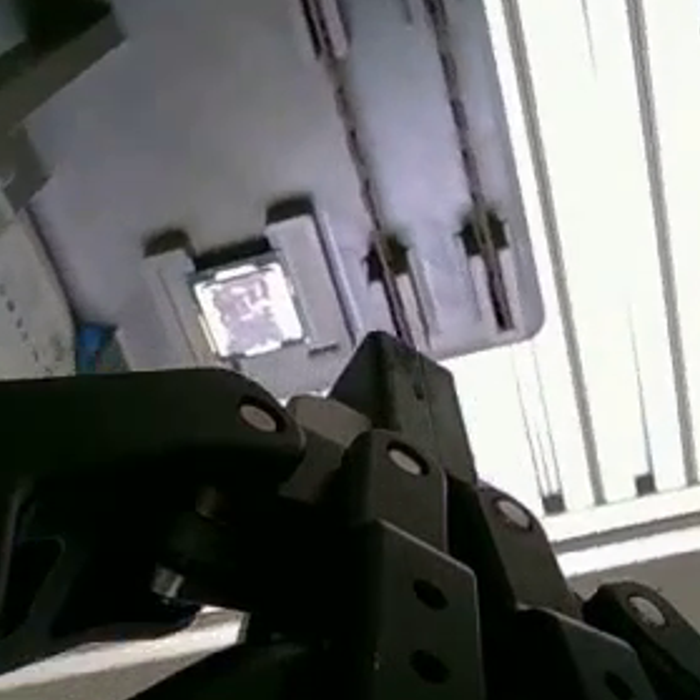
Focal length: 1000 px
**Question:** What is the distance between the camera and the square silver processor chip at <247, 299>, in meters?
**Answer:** Somewhere near 0.361 meters.

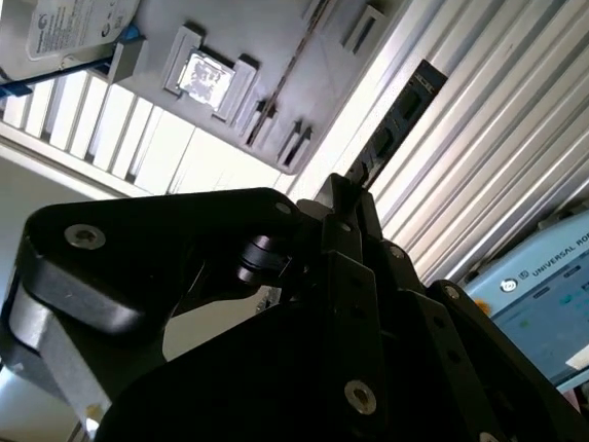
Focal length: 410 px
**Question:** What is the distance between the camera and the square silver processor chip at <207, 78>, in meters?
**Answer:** Somewhere near 0.324 meters.

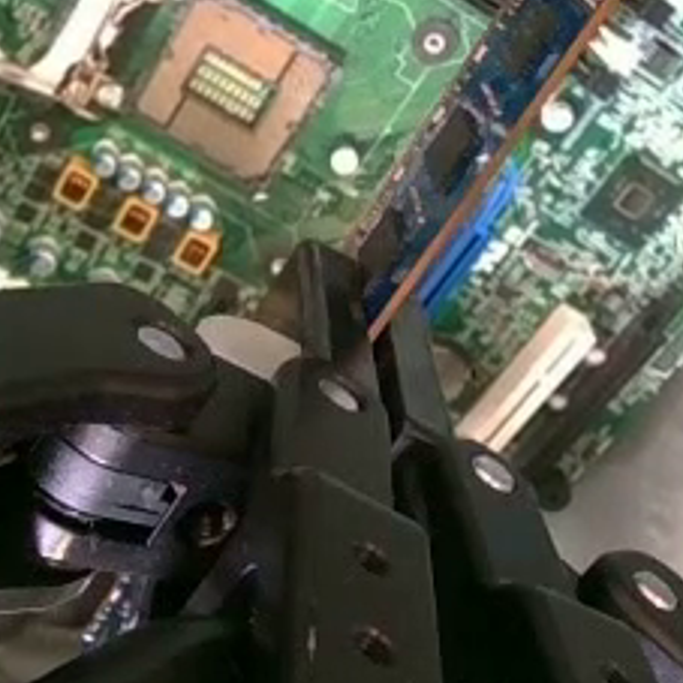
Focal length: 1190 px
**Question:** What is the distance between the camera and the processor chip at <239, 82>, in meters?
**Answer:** Somewhere near 0.309 meters.

